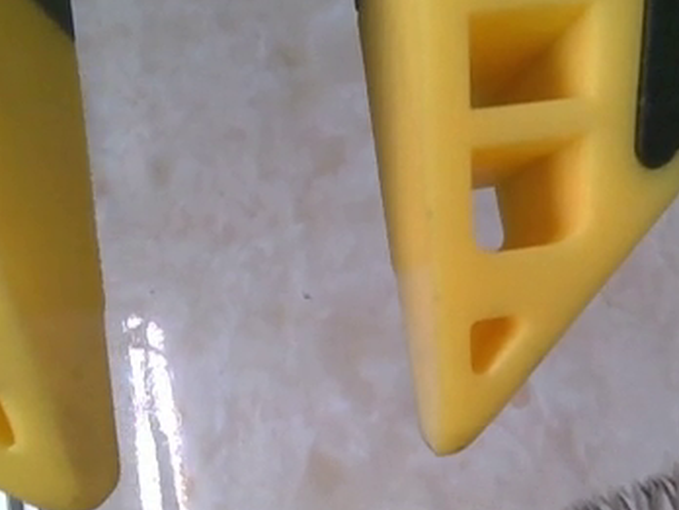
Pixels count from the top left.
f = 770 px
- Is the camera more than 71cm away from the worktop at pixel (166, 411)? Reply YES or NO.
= NO.
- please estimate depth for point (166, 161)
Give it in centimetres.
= 51.9
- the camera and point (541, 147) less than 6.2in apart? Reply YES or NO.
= YES.
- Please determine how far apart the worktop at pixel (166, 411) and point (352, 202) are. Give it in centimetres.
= 16.8
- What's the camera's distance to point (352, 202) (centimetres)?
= 48.4
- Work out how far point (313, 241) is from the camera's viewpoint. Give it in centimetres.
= 47.9
